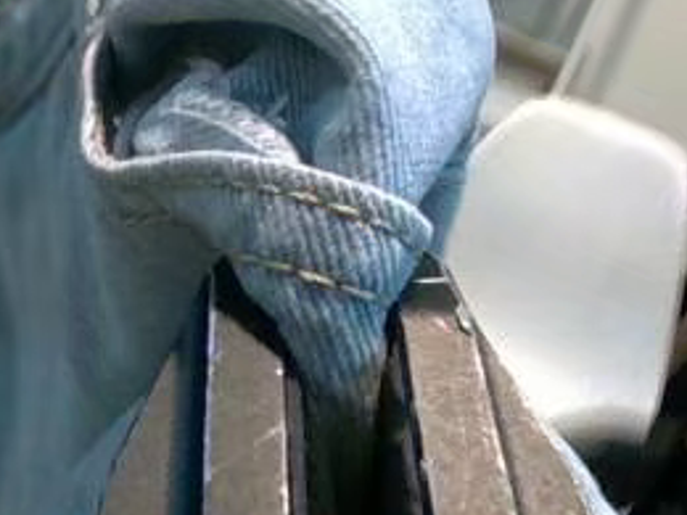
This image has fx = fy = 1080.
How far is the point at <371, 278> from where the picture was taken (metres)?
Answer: 0.081 metres or so.
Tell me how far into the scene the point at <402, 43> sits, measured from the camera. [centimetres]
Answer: Approximately 9.7 centimetres.
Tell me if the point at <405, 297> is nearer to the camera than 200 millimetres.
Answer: Yes
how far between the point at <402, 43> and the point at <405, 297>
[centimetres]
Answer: Around 2.6 centimetres, point to point.
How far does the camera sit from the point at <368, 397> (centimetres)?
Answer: That's 8.1 centimetres.
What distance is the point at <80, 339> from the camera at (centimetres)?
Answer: About 12.1 centimetres.
